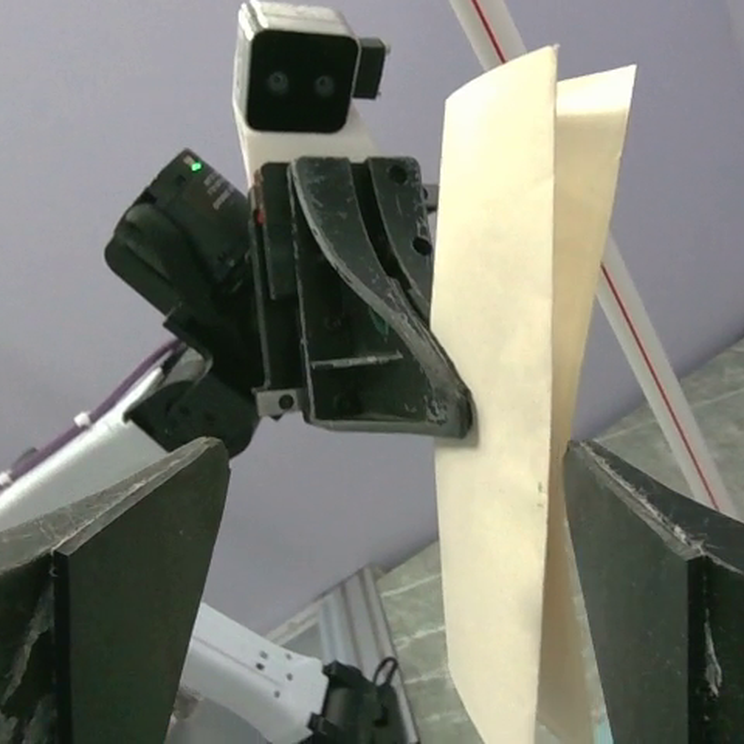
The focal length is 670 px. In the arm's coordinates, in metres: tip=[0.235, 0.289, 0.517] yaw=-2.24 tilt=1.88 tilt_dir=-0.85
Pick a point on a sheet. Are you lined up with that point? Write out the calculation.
Sheet: at (502, 589)
Going straight down, the gripper lands at: (510, 615)
Gap right in the picture ≈ -0.001 m
Gap up in the picture ≈ 0.007 m
Picture right, in the arm's axes = (cos(yaw), sin(yaw)) = (cos(-2.24), sin(-2.24)) = (-0.620, -0.784)
Picture up, in the arm's axes = (-sin(yaw), cos(yaw)) = (0.784, -0.620)
Move = gap right × picture right + gap up × picture up = -0.001 × (-0.620, -0.784) + 0.007 × (0.784, -0.620) = (0.006, -0.004) m
New position = tip + move = (0.235, 0.289) + (0.006, -0.004) = (0.241, 0.285) m
Length of the move = √(0.006² + (-0.004)²) = 0.007 m
Lined up (within 0.02 m)? 0.007 < 0.02, so yes
